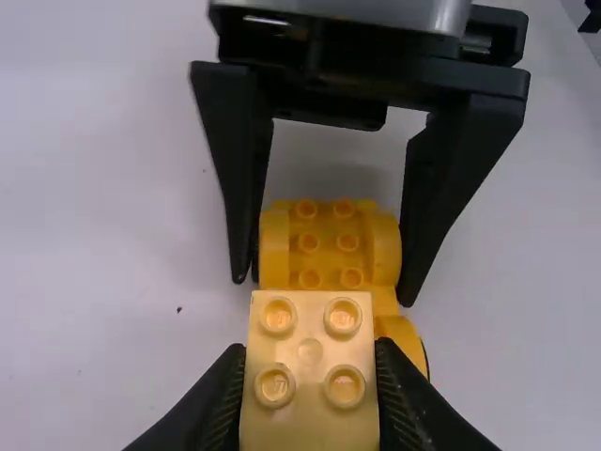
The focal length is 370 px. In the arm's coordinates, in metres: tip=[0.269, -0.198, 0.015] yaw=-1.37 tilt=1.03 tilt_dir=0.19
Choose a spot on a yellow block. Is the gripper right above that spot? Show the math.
Yellow block: pixel (310, 398)
Spot straight below the gripper: (310, 362)
Gap right in the image: about 0.000 m
Gap up in the image: about -0.010 m
Image right, in the arm's axes = (cos(yaw), sin(yaw)) = (cos(-1.37), sin(-1.37)) = (0.199, -0.980)
Image up, in the arm's axes = (-sin(yaw), cos(yaw)) = (0.980, 0.199)
Move = gap right * image right + gap up * image up = 0.000 * (0.199, -0.980) + (-0.010) * (0.980, 0.199) = (-0.010, -0.002) m
Target = tip + move = (0.269, -0.198) + (-0.010, -0.002) = (0.259, -0.200) m
Distance to move = sqrt((-0.010)^2 + (-0.002)^2) = 0.010 m
Lined up (within 0.02 m)? 0.010 < 0.02, so yes
